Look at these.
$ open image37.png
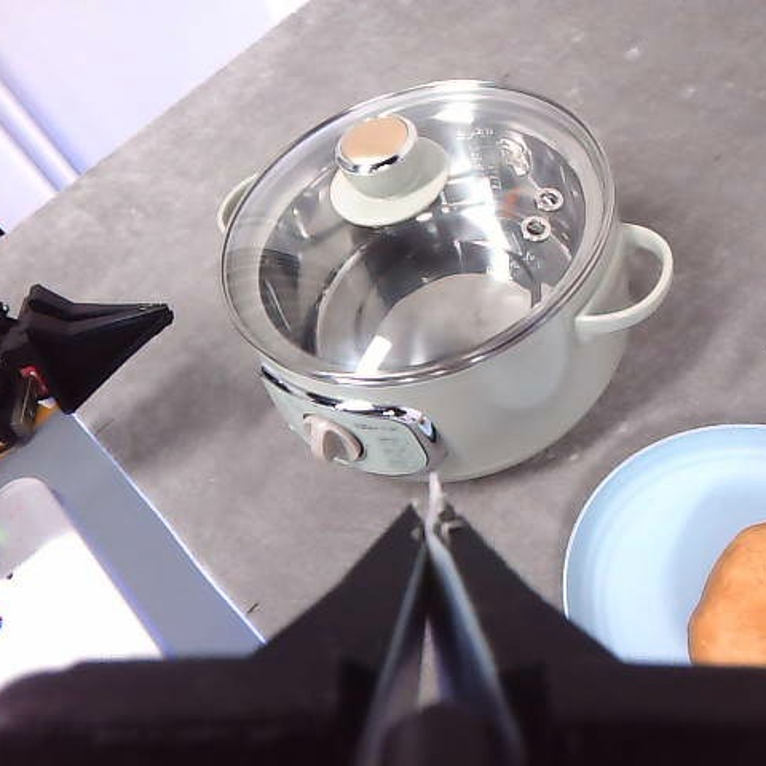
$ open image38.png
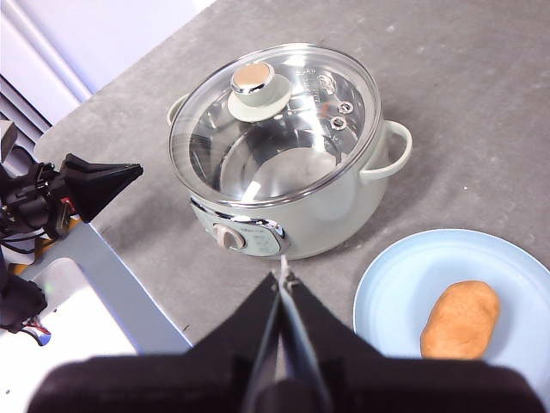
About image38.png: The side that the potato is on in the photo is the right.
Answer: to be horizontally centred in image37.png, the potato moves left.
